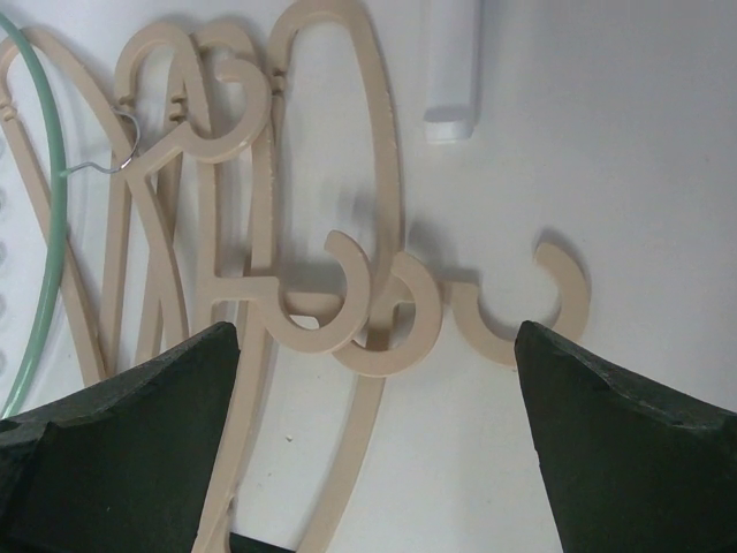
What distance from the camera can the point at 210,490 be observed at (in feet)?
1.066

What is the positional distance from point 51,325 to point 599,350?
0.402 metres

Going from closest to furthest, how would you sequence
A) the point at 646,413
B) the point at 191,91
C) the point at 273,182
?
1. the point at 646,413
2. the point at 273,182
3. the point at 191,91

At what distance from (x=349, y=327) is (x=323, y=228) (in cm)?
8.0

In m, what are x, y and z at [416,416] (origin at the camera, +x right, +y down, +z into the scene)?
(0.030, 0.086, 0.306)

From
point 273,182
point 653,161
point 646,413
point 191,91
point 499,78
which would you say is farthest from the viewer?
point 191,91

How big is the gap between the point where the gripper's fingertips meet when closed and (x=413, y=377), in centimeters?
16.8

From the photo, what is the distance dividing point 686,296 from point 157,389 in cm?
28.0

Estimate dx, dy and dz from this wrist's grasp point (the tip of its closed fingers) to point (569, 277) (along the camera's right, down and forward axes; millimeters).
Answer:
(115, -17, 136)

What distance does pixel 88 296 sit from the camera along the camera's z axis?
38.9 cm

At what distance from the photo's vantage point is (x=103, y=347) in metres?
0.376

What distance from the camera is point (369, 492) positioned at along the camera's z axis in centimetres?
30.9

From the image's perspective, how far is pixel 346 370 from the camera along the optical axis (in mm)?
322

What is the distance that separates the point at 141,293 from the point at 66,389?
0.098m

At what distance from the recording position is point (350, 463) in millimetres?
311

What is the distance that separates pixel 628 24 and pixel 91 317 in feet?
1.390

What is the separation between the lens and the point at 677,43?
0.287m

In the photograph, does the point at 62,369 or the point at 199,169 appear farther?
the point at 62,369

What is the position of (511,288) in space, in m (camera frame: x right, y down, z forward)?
(0.087, 0.007, 0.298)

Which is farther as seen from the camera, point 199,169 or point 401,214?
point 199,169

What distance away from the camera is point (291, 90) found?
35.8 cm

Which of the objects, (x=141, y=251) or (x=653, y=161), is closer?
(x=653, y=161)

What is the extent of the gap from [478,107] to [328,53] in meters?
0.117

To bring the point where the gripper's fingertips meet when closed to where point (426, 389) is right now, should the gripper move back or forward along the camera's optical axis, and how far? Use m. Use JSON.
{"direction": "forward", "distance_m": 0.157}

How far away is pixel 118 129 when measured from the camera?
0.390 meters

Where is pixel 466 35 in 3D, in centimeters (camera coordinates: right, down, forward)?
(6.2, -15.2, 30.9)

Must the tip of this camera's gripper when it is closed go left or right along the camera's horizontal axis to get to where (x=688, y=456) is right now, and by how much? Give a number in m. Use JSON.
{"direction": "right", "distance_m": 0.041}
